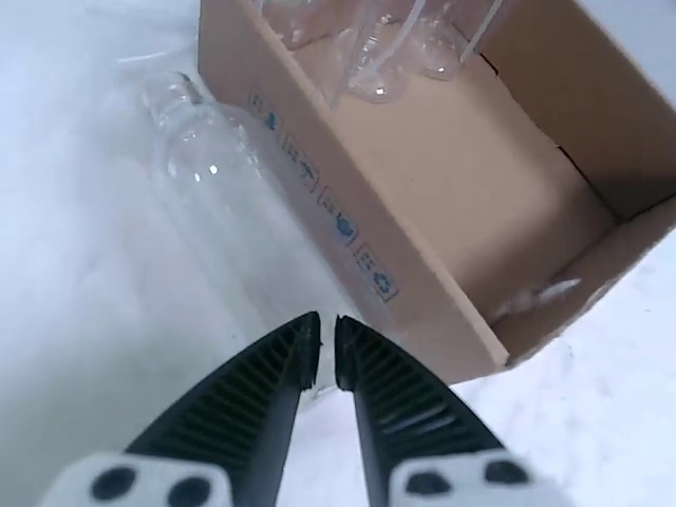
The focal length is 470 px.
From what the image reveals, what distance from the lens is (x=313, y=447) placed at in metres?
0.19

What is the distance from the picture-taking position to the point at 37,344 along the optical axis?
0.17 meters

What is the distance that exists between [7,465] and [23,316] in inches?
1.99

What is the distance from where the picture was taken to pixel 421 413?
9.7cm

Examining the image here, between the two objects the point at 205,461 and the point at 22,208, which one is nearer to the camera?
the point at 205,461

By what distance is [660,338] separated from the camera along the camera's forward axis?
0.835 ft

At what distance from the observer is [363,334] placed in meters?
0.13

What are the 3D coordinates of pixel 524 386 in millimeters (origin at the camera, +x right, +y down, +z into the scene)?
(81, 61, 219)

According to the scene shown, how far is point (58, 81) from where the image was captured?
0.680 ft

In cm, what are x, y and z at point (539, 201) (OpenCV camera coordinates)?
(11.1, -3.1, 27.8)

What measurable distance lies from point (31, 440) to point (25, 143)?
0.379 ft

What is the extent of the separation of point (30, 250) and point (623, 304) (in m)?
0.28

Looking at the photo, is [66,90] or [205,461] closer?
[205,461]

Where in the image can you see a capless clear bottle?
[217, 185]

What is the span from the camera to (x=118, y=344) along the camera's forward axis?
0.591ft

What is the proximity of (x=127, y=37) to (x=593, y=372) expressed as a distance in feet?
0.90

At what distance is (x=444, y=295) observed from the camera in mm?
154

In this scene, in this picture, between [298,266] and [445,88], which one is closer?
[298,266]
